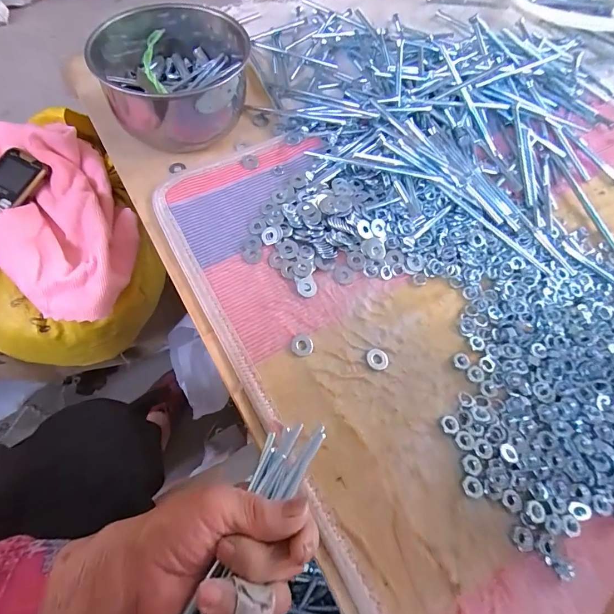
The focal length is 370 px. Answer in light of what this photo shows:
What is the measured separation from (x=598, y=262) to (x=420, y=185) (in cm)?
19.5

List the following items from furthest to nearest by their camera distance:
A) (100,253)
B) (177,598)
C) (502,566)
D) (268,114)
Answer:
(268,114) → (100,253) → (502,566) → (177,598)

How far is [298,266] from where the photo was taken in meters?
0.354

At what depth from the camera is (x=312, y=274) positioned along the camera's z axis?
353 mm

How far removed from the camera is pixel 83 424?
1.092 feet

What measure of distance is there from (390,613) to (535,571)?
0.104m

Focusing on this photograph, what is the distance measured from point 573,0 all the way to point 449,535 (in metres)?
0.904

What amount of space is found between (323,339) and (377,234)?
12.4cm

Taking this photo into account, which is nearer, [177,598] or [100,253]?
[177,598]

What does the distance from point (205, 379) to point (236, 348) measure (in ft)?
0.985

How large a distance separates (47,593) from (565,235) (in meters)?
0.529

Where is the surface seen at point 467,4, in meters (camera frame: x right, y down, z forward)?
(0.283, -0.542, 0.623)

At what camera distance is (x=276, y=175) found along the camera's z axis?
0.398 meters

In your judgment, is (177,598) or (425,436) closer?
(177,598)

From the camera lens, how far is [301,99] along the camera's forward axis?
44.3 cm

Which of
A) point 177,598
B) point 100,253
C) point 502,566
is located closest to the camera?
point 177,598

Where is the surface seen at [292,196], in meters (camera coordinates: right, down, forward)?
(-0.017, -0.121, 0.383)

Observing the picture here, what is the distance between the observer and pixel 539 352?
1.146ft

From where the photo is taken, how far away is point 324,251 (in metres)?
0.362

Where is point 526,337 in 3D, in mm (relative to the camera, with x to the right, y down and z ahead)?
(190, 22, 355)

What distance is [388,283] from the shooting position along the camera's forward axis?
1.199 ft

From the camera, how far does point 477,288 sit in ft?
1.226
